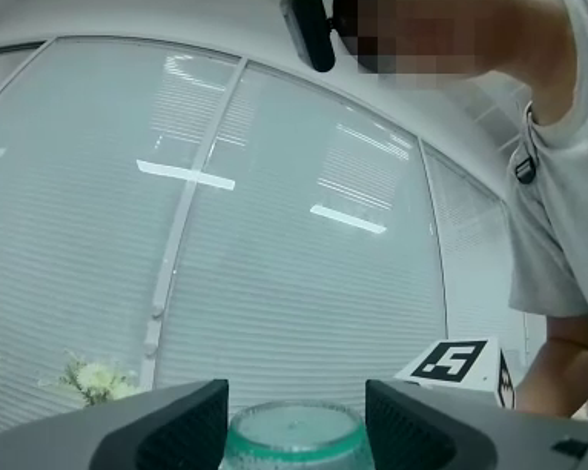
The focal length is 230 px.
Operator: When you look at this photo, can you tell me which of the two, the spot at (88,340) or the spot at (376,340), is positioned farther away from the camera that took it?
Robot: spot at (376,340)
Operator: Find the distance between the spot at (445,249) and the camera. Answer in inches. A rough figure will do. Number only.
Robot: 41
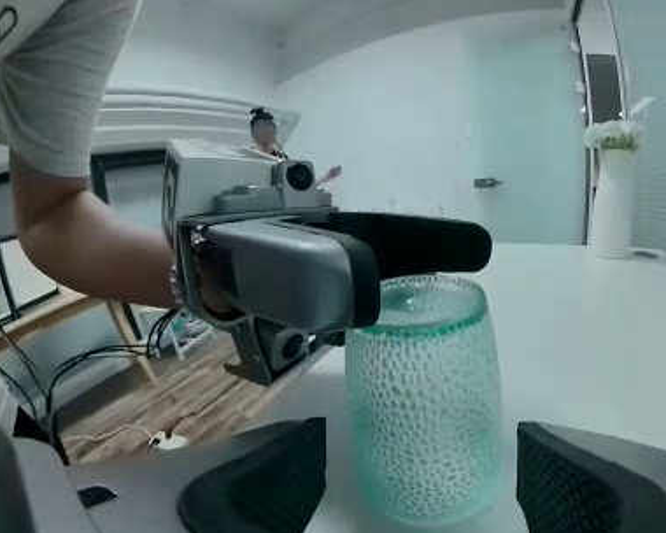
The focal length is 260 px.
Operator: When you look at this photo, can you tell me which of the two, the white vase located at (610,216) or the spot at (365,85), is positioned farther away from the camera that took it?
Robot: spot at (365,85)
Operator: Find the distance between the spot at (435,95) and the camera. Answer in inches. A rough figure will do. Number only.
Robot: 74
